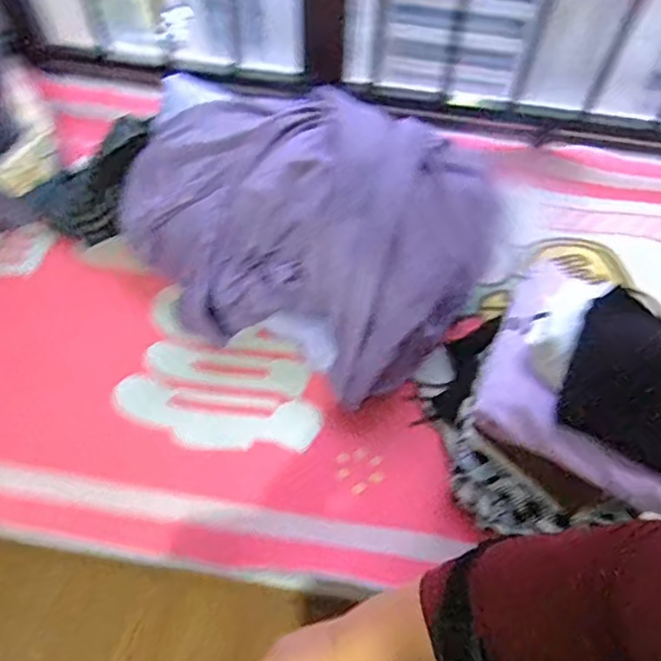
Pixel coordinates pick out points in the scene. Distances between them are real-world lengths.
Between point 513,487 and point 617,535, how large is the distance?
422 millimetres

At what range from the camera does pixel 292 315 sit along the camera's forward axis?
2.607ft

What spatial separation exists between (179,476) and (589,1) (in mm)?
1002

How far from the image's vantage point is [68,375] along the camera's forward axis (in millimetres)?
929

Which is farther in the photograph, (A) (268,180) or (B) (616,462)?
(A) (268,180)

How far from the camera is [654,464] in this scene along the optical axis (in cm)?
66.2

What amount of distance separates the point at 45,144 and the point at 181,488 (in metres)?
0.596

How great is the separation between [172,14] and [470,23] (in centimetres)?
50.0

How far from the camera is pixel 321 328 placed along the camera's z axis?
792mm

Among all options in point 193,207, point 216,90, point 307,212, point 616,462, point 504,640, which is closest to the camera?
point 504,640

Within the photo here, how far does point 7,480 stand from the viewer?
0.754 m

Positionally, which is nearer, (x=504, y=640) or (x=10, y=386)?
(x=504, y=640)

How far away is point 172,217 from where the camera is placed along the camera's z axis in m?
0.866

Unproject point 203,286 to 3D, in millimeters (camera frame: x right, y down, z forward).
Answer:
(-165, -57, 785)

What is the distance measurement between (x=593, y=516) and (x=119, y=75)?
3.481ft

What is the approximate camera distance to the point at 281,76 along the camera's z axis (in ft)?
3.581

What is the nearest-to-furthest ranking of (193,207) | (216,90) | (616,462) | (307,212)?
(616,462) → (307,212) → (193,207) → (216,90)

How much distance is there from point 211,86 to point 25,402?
0.567 m

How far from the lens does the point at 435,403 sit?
862 mm

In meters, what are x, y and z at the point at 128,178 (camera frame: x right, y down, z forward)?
(-0.311, -0.234, 0.931)

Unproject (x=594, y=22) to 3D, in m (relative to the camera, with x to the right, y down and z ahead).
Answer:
(0.427, -0.499, 0.977)

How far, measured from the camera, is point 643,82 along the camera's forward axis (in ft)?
3.318

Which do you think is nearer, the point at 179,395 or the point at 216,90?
the point at 179,395
